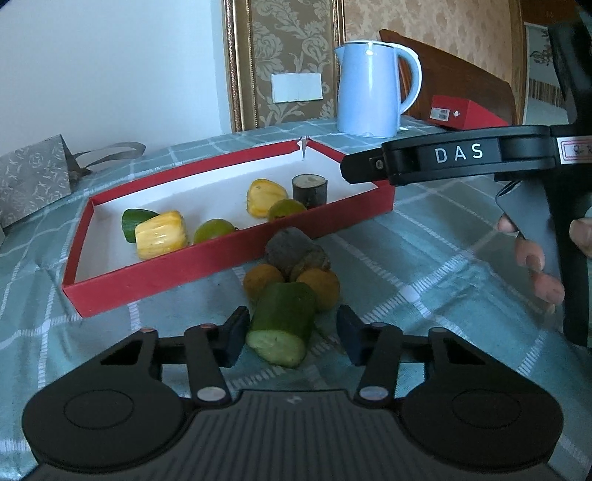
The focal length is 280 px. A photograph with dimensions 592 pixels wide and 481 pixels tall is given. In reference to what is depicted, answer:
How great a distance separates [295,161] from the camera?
40.4 centimetres

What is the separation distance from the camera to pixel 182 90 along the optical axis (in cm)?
65.8

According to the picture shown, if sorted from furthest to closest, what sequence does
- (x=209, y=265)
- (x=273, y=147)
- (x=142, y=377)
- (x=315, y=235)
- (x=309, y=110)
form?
(x=309, y=110) > (x=273, y=147) > (x=315, y=235) > (x=209, y=265) > (x=142, y=377)

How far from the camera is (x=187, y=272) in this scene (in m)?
0.196

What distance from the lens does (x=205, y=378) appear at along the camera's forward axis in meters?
0.066

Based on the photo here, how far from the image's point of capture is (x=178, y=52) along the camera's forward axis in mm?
589

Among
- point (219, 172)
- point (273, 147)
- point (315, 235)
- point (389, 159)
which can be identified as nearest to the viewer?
point (389, 159)

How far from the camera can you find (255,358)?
149mm

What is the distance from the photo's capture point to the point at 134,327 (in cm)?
16.6

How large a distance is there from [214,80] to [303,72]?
0.272 meters

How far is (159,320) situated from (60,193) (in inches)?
15.66

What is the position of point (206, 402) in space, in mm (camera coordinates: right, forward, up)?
(-21, 57, -38)

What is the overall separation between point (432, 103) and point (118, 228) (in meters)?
0.910

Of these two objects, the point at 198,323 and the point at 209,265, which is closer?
the point at 198,323

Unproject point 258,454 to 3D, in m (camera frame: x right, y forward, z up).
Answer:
(-0.007, 0.042, -0.039)

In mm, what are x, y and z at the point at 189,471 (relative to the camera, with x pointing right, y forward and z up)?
(-19, 35, -41)

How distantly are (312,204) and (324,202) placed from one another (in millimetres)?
16

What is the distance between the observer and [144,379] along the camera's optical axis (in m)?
0.060

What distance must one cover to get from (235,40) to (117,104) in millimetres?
364

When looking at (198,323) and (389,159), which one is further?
(198,323)

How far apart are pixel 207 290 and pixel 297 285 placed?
7.9 cm

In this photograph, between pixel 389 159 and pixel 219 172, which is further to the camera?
pixel 219 172

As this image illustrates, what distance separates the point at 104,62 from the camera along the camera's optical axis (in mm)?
489
